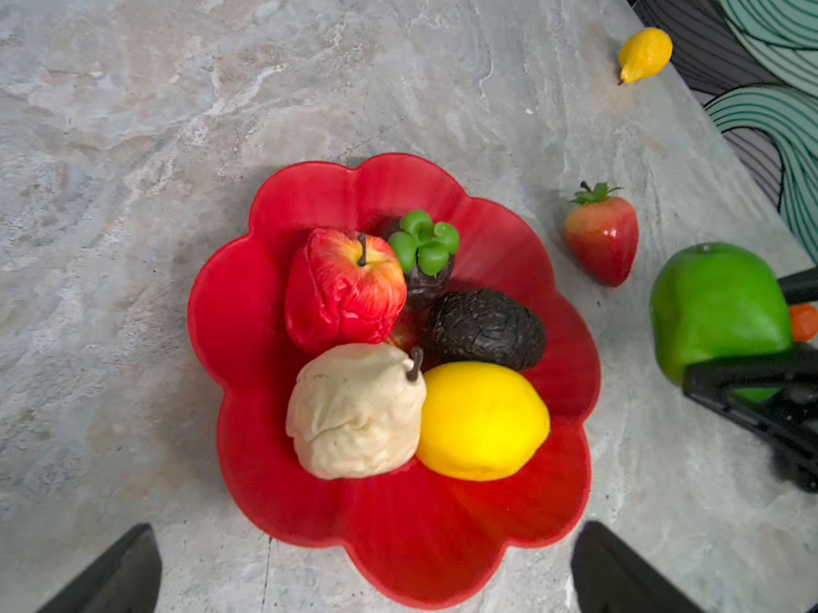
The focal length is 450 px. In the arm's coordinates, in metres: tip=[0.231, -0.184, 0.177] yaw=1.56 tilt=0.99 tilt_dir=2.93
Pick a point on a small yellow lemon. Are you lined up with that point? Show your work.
Small yellow lemon: at (487, 421)
Spot straight below the gripper: (279, 545)
Gap right in the image ~ 0.105 m
Gap up in the image ~ 0.053 m
Image right, in the arm's axes = (cos(yaw), sin(yaw)) = (cos(1.56), sin(1.56)) = (0.011, 1.000)
Image up, in the arm's axes = (-sin(yaw), cos(yaw)) = (-1.000, 0.011)
Move = gap right * image right + gap up * image up = 0.105 * (0.011, 1.000) + 0.053 * (-1.000, 0.011) = (-0.052, 0.106) m
Target = tip + move = (0.231, -0.184) + (-0.052, 0.106) = (0.179, -0.078) m
Distance to move = sqrt((-0.052)**2 + 0.106**2) = 0.118 m
Lined up (within 0.02 m)? 0.118 >= 0.02, so no
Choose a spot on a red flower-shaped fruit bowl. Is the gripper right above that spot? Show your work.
Red flower-shaped fruit bowl: at (425, 529)
Spot straight below the gripper: (279, 545)
Gap right in the image ~ 0.083 m
Gap up in the image ~ 0.006 m
Image right, in the arm's axes = (cos(yaw), sin(yaw)) = (cos(1.56), sin(1.56)) = (0.011, 1.000)
Image up, in the arm's axes = (-sin(yaw), cos(yaw)) = (-1.000, 0.011)
Move = gap right * image right + gap up * image up = 0.083 * (0.011, 1.000) + 0.006 * (-1.000, 0.011) = (-0.005, 0.083) m
Target = tip + move = (0.231, -0.184) + (-0.005, 0.083) = (0.226, -0.101) m
Distance to move = sqrt((-0.005)**2 + 0.083**2) = 0.083 m
Lined up (within 0.02 m)? 0.083 >= 0.02, so no
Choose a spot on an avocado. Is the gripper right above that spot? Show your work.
Avocado: at (482, 326)
Spot straight below the gripper: (279, 545)
Gap right in the image ~ 0.115 m
Gap up in the image ~ 0.109 m
Image right, in the arm's axes = (cos(yaw), sin(yaw)) = (cos(1.56), sin(1.56)) = (0.011, 1.000)
Image up, in the arm's axes = (-sin(yaw), cos(yaw)) = (-1.000, 0.011)
Move = gap right * image right + gap up * image up = 0.115 * (0.011, 1.000) + 0.109 * (-1.000, 0.011) = (-0.108, 0.116) m
Target = tip + move = (0.231, -0.184) + (-0.108, 0.116) = (0.123, -0.068) m
Distance to move = sqrt((-0.108)**2 + 0.116**2) = 0.158 m
Lined up (within 0.02 m)? 0.158 >= 0.02, so no
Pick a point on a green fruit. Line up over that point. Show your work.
Green fruit: at (720, 309)
Spot straight below the gripper: (279, 545)
Gap right in the image ~ 0.151 m
Gap up in the image ~ 0.075 m
Image right, in the arm's axes = (cos(yaw), sin(yaw)) = (cos(1.56), sin(1.56)) = (0.011, 1.000)
Image up, in the arm's axes = (-sin(yaw), cos(yaw)) = (-1.000, 0.011)
Move = gap right * image right + gap up * image up = 0.151 * (0.011, 1.000) + 0.075 * (-1.000, 0.011) = (-0.073, 0.152) m
Target = tip + move = (0.231, -0.184) + (-0.073, 0.152) = (0.158, -0.032) m
Distance to move = sqrt((-0.073)**2 + 0.152**2) = 0.169 m
Lined up before the move (within 0.02 m)? 0.169 >= 0.02, so no
